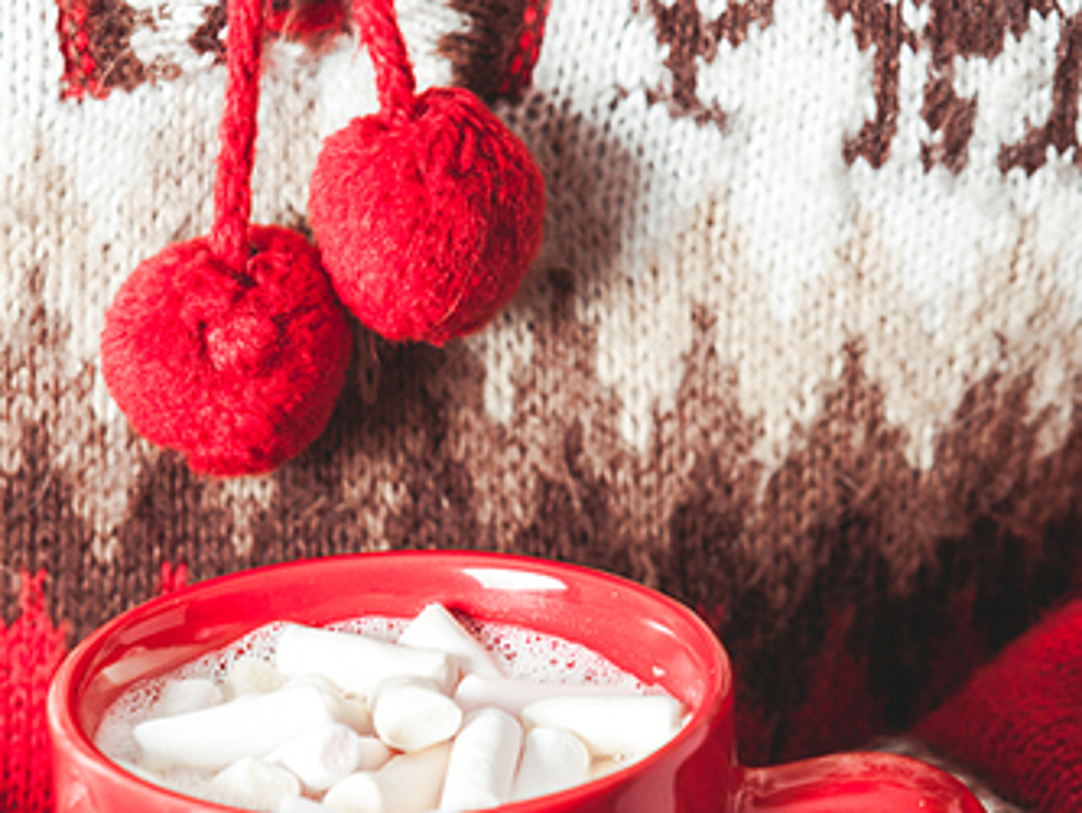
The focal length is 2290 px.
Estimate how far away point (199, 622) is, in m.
0.301
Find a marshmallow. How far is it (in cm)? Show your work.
Location: (232, 730)
Edges: (141, 749), (326, 707)
Apparent size = sqrt((326 - 141)**2 + (749 - 707)**2) = 190 px
Actual size ~ 2.3 cm
Depth = focal length * actual size / apparent size = 2290 * 2.3 / 190 = 27.7 cm
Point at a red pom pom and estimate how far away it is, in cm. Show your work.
Location: (427, 216)
Edges: (401, 336), (453, 92)
Apparent size = sqrt((453 - 401)**2 + (336 - 92)**2) = 249 px
Actual size ~ 3.6 cm
Depth = focal length * actual size / apparent size = 2290 * 3.6 / 249 = 33.1 cm
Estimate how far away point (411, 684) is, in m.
0.282
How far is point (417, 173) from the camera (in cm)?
33.1
